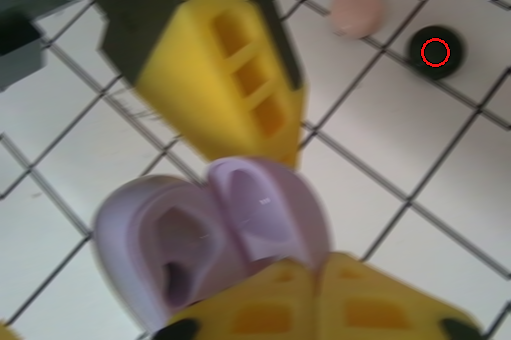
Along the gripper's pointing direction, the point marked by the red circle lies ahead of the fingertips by 258 mm.
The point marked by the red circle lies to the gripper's right.
